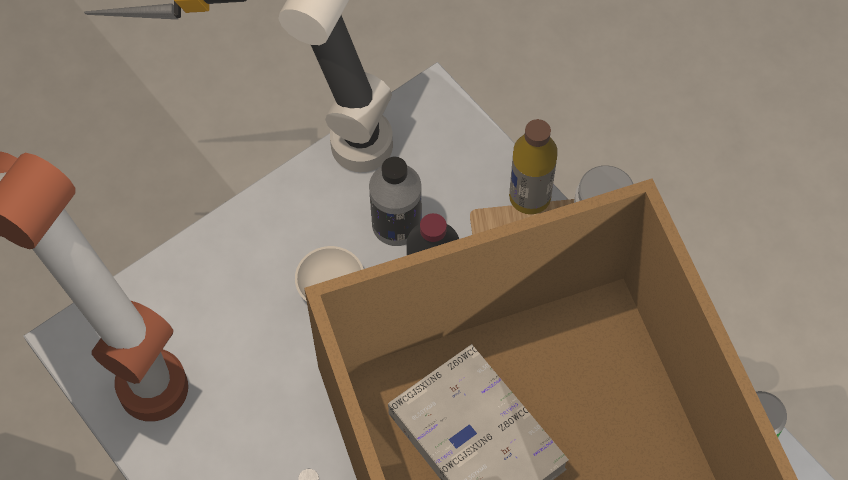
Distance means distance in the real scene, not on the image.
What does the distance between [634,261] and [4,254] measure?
1486 mm

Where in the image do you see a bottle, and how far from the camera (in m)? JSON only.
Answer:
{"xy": [395, 201], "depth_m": 1.770}

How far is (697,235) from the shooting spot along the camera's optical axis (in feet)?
9.316

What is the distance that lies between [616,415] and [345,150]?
1.547ft

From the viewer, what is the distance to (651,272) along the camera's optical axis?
1.712 metres

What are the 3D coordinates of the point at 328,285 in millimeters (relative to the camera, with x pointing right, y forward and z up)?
(-101, 1591, -48)

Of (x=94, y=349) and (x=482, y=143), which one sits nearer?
(x=94, y=349)

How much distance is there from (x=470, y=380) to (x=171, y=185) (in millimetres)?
1307

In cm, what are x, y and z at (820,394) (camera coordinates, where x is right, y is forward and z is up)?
(71.0, 269.1, -27.7)

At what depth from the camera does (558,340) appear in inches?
70.72

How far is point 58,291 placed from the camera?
109.97 inches

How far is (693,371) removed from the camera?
65.81 inches

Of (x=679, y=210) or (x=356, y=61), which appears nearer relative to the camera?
(x=356, y=61)

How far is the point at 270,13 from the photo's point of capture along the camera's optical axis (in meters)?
3.080

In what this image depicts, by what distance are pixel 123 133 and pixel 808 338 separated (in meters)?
1.365

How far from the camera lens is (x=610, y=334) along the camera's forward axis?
5.904 ft

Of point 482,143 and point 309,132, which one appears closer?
point 482,143

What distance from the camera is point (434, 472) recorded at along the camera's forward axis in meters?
1.722
